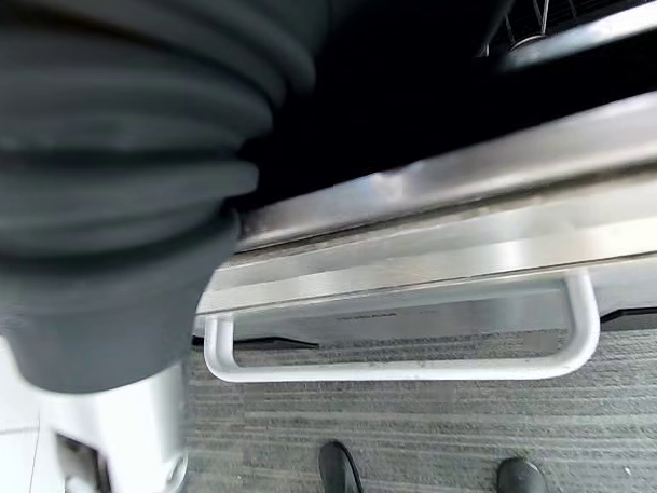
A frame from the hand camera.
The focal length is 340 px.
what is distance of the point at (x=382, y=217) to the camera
Approximately 9.6 centimetres.
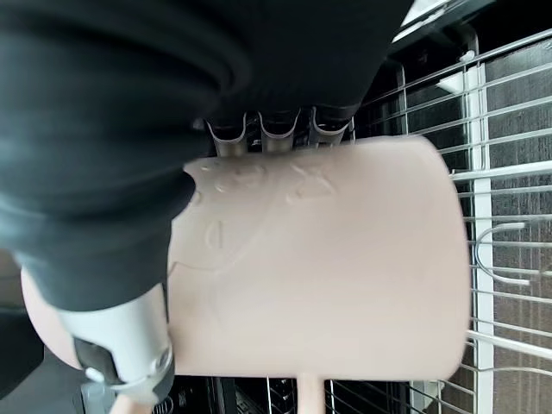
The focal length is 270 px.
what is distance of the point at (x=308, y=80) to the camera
Approximately 7.2 centimetres.
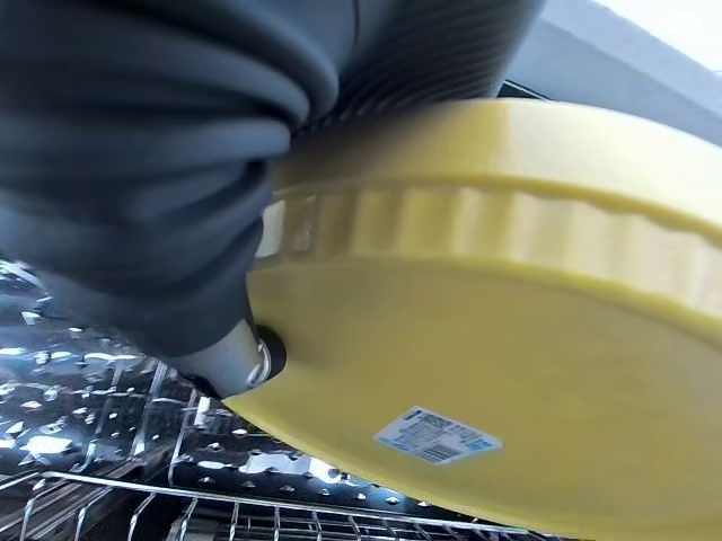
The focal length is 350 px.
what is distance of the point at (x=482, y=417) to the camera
Approximately 13.2 centimetres.
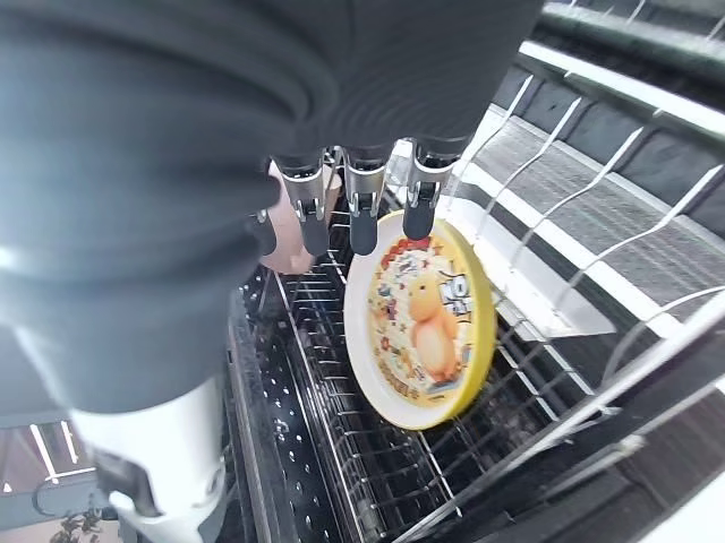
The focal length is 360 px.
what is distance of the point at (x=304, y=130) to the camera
Approximately 6.2 centimetres.
